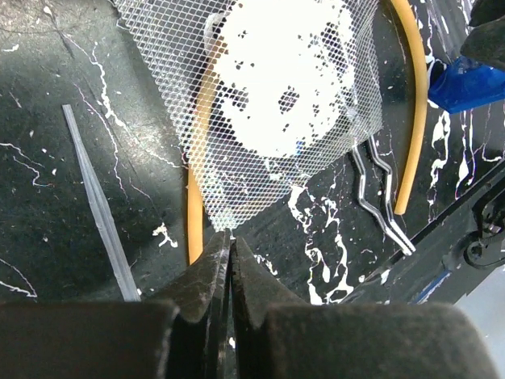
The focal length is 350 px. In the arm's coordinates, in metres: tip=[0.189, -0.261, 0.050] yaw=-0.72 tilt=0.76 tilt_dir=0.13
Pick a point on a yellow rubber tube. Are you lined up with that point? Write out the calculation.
Yellow rubber tube: at (422, 93)
Going straight down, the gripper lands at: (196, 217)
Error right in the image ~ 0.167 m
Error up in the image ~ 0.056 m
Image right, in the arm's axes = (cos(yaw), sin(yaw)) = (cos(-0.72), sin(-0.72)) = (0.752, -0.659)
Image up, in the arm's axes = (-sin(yaw), cos(yaw)) = (0.659, 0.752)
Move = error right * image right + error up * image up = 0.167 * (0.752, -0.659) + 0.056 * (0.659, 0.752) = (0.162, -0.068) m
Target = tip + move = (0.189, -0.261) + (0.162, -0.068) = (0.351, -0.329) m
Length of the move = sqrt(0.162**2 + (-0.068)**2) = 0.176 m
Lined up (within 0.02 m)? 0.176 >= 0.02, so no
